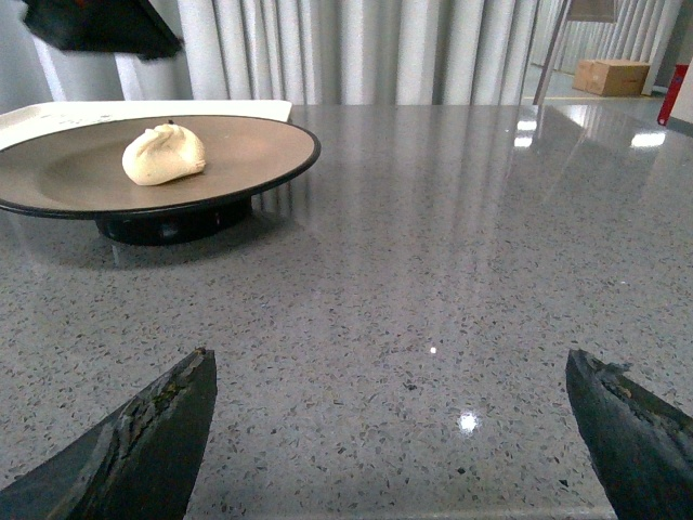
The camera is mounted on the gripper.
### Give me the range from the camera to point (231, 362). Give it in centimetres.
Around 19.3 centimetres.

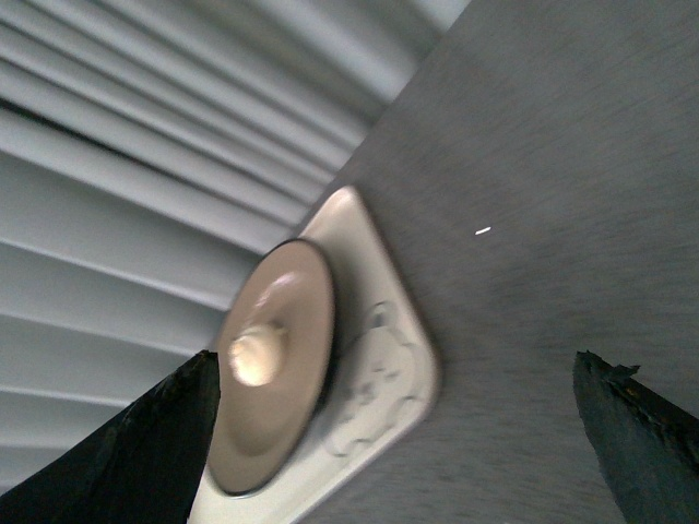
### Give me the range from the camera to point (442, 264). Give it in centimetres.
Around 32.4 centimetres.

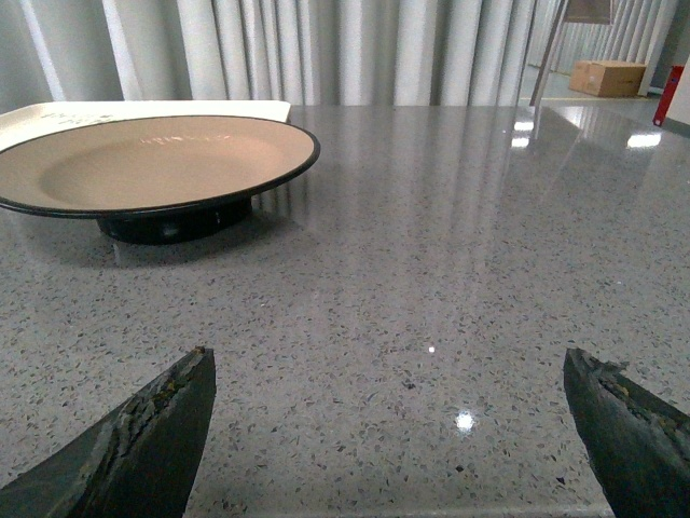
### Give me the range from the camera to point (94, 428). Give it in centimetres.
Around 7.2 centimetres.

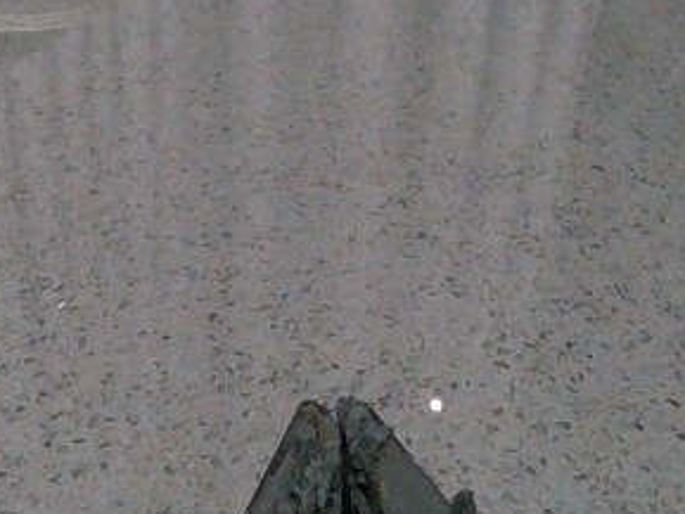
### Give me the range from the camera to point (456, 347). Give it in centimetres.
Around 22.2 centimetres.

